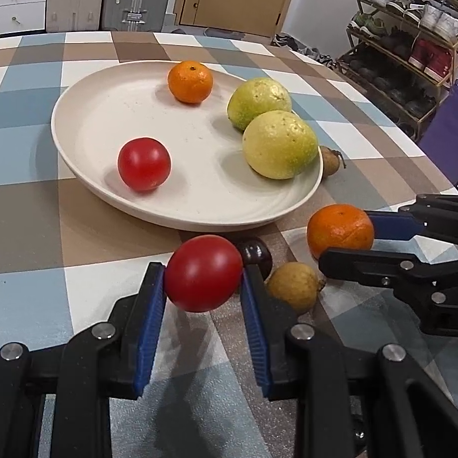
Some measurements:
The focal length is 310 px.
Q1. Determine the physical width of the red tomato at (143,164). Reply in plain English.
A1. The real-world width of the red tomato at (143,164) is close to 3.1 centimetres.

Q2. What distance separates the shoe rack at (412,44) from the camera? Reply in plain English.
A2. The depth of the shoe rack at (412,44) is 114.5 centimetres.

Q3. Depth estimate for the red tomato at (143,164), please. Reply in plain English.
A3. The photo places the red tomato at (143,164) at a depth of 16.4 centimetres.

